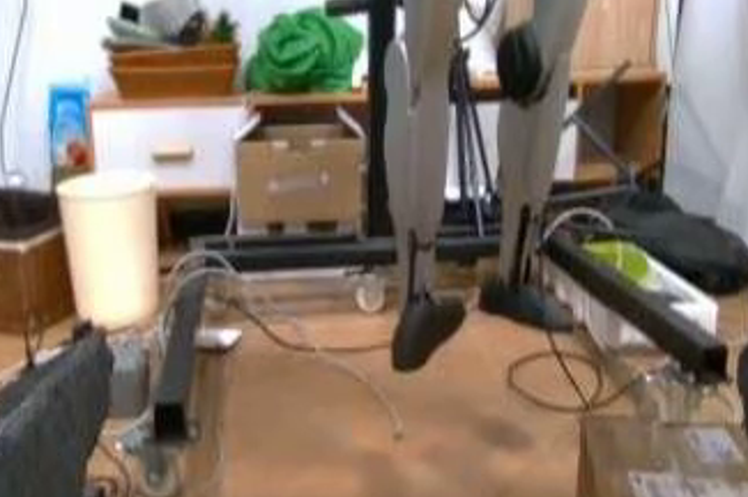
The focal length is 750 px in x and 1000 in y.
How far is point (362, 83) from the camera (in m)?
2.330
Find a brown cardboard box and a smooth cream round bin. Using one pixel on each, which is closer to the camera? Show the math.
Brown cardboard box: at (298, 173), depth ≈ 209.6 cm
Smooth cream round bin: at (109, 208), depth ≈ 177.4 cm
Depths: 177.4 < 209.6
Closer to the camera: smooth cream round bin
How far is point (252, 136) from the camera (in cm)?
211.8
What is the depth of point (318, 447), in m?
1.409
